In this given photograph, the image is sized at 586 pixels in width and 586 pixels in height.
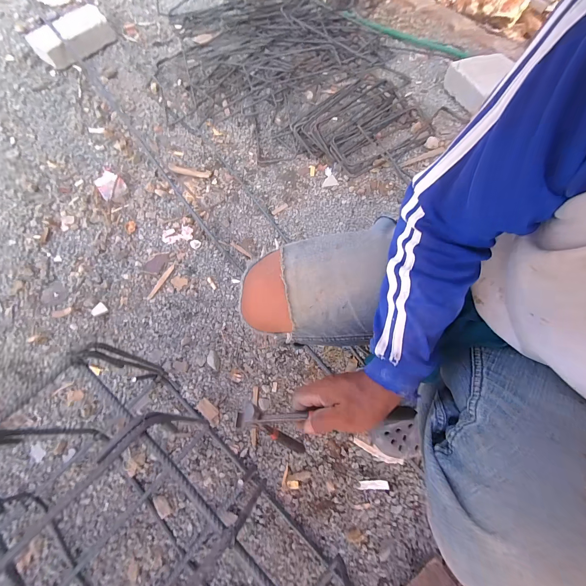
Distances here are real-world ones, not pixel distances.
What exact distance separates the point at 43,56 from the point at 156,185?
2.976 feet

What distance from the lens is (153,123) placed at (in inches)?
38.87

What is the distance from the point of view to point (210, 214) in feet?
2.666

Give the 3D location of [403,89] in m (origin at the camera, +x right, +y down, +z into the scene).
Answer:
(0.405, -0.743, 1.003)

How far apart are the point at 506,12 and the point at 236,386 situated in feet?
6.359

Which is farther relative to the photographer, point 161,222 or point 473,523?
point 161,222

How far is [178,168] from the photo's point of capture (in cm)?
88.7

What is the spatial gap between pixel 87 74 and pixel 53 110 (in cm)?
21.6

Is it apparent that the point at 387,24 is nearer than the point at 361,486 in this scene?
No

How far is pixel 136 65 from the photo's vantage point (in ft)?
3.702

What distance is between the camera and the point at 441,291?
29.3 centimetres

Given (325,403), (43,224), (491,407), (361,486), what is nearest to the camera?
(491,407)

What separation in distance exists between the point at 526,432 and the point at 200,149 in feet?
3.483

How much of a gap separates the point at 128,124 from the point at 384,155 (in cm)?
89.6

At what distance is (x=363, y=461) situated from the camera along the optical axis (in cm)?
54.3

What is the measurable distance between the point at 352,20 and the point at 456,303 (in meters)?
1.445

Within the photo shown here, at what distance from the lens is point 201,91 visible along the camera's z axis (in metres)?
1.011

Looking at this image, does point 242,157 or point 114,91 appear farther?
point 114,91

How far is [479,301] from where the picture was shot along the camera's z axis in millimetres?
337

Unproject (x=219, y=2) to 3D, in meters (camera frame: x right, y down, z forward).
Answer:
(-0.354, -1.393, 1.314)

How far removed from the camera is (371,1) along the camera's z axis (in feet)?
4.283

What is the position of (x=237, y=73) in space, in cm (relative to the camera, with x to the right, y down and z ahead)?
(-21.4, -84.2, 105.3)

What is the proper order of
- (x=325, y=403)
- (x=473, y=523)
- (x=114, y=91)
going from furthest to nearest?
(x=114, y=91), (x=325, y=403), (x=473, y=523)
